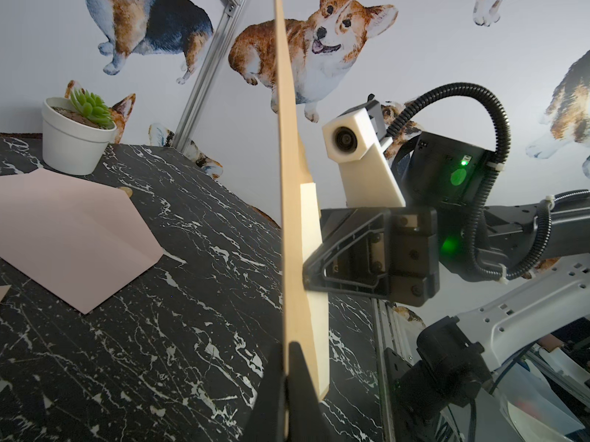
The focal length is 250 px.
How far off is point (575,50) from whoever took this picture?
506 millimeters

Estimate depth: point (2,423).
166 millimeters

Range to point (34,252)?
259 millimeters

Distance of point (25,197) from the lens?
302 millimeters

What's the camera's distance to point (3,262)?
238 millimeters

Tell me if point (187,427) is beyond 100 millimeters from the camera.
yes

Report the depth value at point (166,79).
588 millimeters

